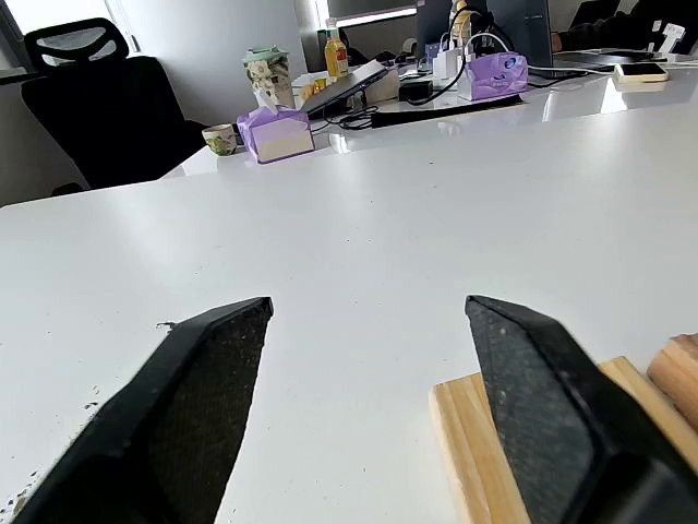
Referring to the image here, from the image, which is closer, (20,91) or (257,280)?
(257,280)

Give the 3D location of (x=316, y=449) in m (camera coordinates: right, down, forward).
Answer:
(-0.019, 0.077, 0.154)

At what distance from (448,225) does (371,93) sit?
0.68m

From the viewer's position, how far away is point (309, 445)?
0.511ft

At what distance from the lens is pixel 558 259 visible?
0.26 meters

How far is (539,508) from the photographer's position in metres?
0.06

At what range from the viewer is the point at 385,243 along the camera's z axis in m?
0.31

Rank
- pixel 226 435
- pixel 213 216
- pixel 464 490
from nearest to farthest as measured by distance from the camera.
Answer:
pixel 226 435
pixel 464 490
pixel 213 216

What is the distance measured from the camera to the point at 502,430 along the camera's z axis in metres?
0.08

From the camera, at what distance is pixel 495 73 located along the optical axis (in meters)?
0.68

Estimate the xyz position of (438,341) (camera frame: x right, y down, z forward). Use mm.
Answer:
(50, 36, 203)

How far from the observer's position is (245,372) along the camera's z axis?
3.30 inches

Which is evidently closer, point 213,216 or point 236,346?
point 236,346

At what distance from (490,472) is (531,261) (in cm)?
17.6

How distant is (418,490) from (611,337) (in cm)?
14.0

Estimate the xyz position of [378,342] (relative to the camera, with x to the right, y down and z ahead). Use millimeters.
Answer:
(13, 38, 208)

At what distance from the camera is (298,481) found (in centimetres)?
14.3

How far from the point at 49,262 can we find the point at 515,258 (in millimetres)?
484

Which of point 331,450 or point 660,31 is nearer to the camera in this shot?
point 331,450

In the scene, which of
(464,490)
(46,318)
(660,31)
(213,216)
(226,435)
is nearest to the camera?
(226,435)

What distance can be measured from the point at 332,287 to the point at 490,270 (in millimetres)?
124

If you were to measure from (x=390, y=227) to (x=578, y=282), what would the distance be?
171mm

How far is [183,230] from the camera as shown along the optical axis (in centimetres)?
40.1
